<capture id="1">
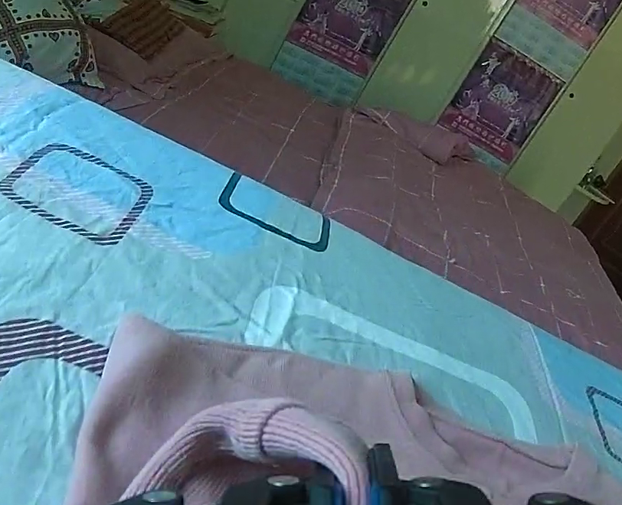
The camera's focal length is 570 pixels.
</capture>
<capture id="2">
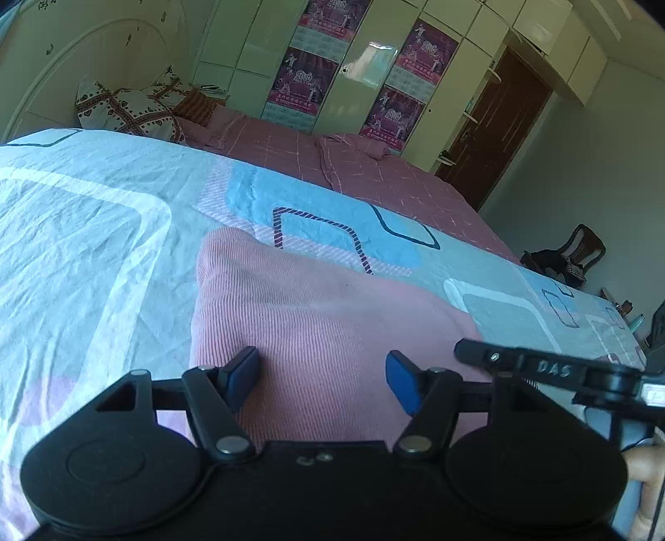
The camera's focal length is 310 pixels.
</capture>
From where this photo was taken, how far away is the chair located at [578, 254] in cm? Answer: Roughly 210 centimetres
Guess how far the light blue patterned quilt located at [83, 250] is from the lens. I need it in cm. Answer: Roughly 18 centimetres
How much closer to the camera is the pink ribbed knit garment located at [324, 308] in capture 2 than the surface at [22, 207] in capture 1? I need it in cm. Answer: 18 centimetres
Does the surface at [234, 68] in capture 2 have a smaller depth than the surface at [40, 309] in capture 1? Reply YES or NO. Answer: NO
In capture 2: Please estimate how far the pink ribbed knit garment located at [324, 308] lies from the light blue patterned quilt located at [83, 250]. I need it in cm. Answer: Roughly 19 centimetres
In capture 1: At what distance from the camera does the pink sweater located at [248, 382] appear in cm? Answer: Roughly 34 centimetres
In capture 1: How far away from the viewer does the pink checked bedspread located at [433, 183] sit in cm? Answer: Roughly 163 centimetres
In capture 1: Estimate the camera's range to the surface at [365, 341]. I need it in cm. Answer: Roughly 44 centimetres
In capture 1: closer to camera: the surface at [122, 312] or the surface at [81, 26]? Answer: The surface at [122, 312]
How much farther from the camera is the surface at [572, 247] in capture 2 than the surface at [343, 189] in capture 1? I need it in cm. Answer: 89 centimetres
